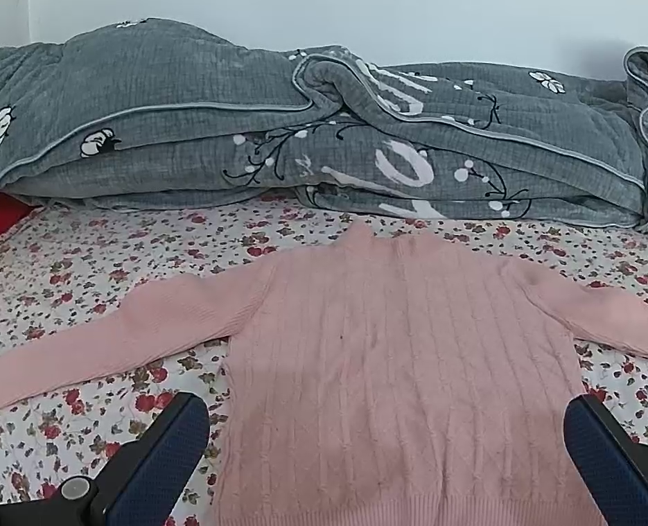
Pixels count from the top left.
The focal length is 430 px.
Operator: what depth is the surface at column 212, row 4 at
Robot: around 83.8 centimetres
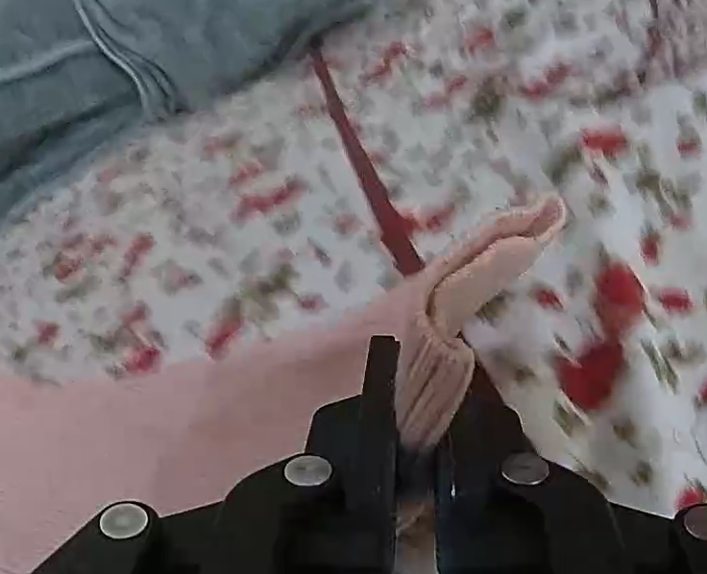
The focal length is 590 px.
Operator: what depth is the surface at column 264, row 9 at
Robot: around 40.7 centimetres
